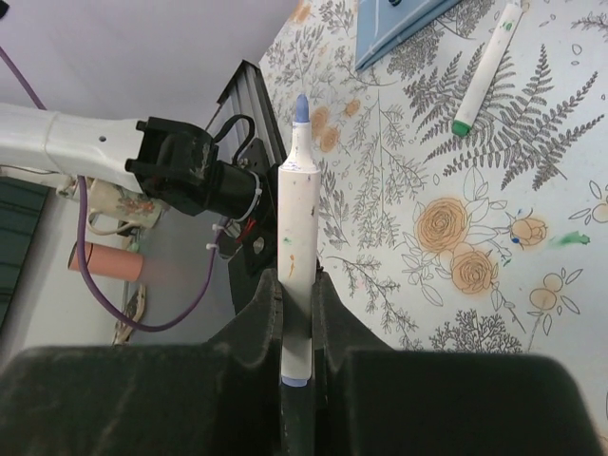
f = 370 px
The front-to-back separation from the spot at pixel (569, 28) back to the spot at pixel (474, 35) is 2 inches.
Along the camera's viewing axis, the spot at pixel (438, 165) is 11 inches out.
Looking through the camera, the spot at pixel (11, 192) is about 89 inches away.
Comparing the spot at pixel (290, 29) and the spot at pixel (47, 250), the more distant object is the spot at pixel (47, 250).
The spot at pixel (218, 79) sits 26 inches from the camera.
